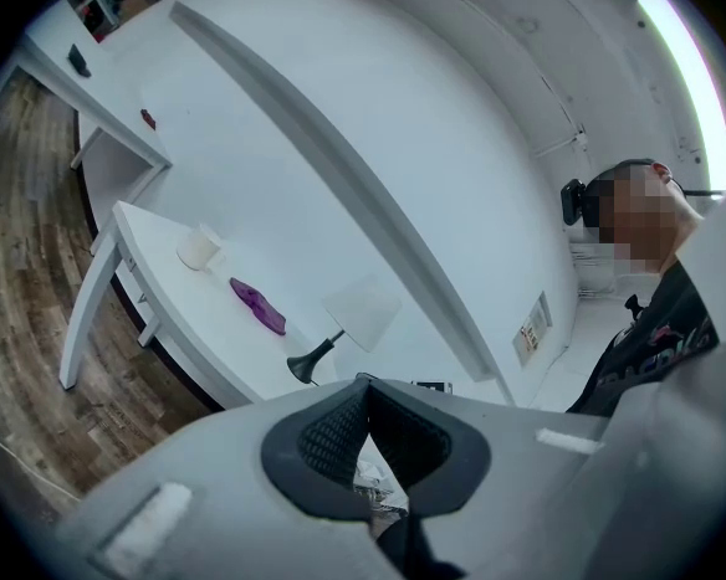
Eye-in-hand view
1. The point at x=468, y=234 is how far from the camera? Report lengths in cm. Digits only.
89.9
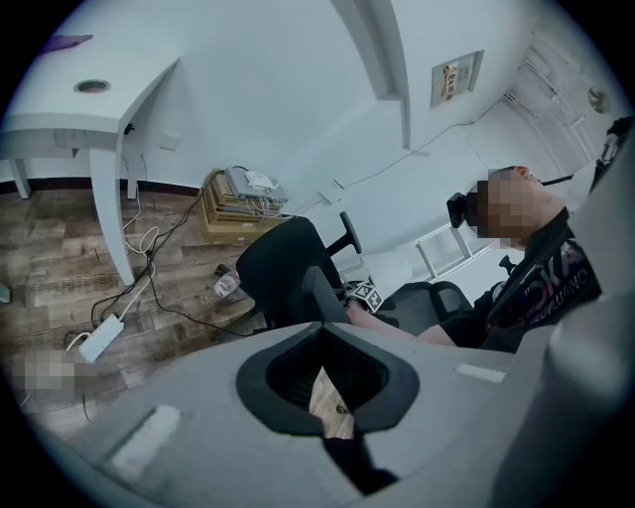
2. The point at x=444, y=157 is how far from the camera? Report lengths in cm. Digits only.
103.4
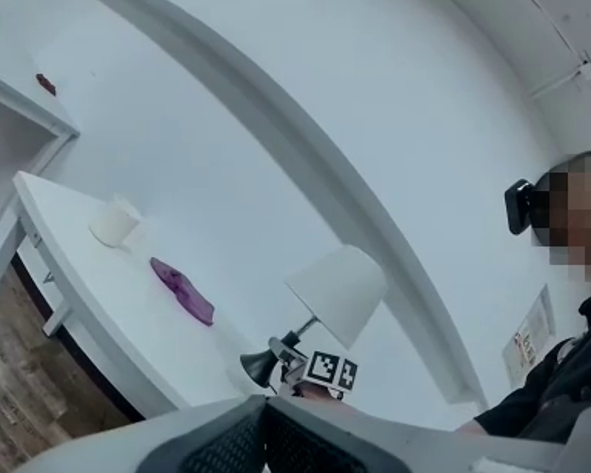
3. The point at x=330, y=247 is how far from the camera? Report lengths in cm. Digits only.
94.4
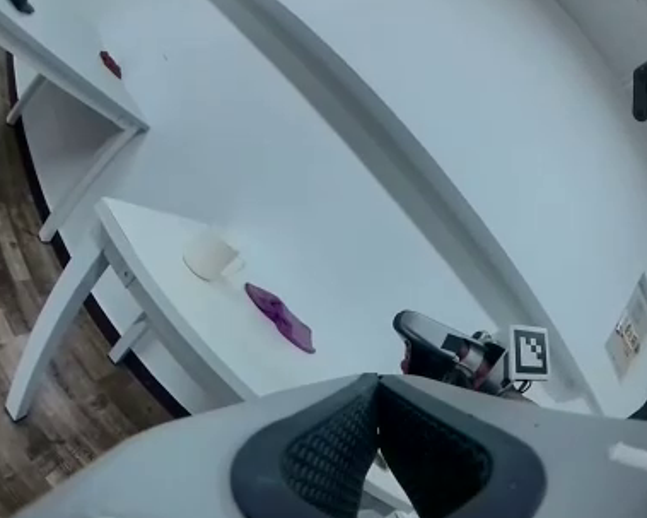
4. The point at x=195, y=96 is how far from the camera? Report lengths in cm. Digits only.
94.1
